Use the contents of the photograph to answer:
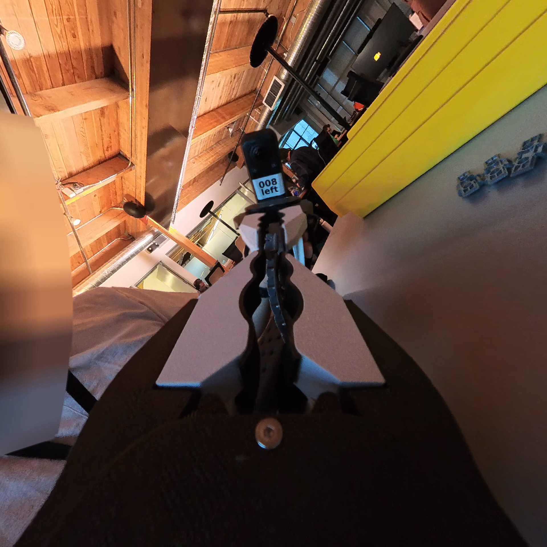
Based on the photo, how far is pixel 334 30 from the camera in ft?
16.122

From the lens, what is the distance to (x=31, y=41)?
203.8cm

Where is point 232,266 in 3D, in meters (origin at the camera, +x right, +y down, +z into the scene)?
(-0.758, -0.128, 4.225)

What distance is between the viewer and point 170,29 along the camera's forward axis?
2530 millimetres

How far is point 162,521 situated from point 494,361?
0.444 feet

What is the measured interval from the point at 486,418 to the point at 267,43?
3053 mm

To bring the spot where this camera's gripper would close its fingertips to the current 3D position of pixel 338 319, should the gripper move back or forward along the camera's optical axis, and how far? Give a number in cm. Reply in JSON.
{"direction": "back", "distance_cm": 6.8}

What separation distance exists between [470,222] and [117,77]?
4.249 metres

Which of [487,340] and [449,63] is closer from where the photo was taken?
[487,340]

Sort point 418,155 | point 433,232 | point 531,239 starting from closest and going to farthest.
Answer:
point 531,239
point 433,232
point 418,155

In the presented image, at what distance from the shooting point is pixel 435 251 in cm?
18.3

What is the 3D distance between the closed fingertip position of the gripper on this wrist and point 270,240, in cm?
2.5

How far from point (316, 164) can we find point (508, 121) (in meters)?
3.039

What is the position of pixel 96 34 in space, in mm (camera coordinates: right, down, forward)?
(-1886, -2551, 2448)

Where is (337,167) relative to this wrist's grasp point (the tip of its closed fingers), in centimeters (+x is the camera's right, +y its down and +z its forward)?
(9.2, -13.7, 17.3)

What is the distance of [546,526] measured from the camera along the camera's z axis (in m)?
0.067

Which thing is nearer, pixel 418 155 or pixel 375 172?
pixel 418 155

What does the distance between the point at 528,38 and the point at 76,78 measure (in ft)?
12.795

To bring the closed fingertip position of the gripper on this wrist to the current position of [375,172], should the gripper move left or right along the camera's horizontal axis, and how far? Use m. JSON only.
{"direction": "right", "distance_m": 0.141}

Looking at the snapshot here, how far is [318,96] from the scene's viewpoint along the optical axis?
2.249 metres

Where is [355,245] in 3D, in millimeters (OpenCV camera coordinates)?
(119, -40, 331)

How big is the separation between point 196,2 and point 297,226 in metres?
3.663

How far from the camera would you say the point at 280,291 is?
14.4 centimetres

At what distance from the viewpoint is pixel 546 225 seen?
125 millimetres

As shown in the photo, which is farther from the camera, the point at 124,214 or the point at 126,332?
the point at 124,214

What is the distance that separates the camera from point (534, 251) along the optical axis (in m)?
0.120

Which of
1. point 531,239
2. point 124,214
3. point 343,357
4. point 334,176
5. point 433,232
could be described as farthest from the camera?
point 124,214
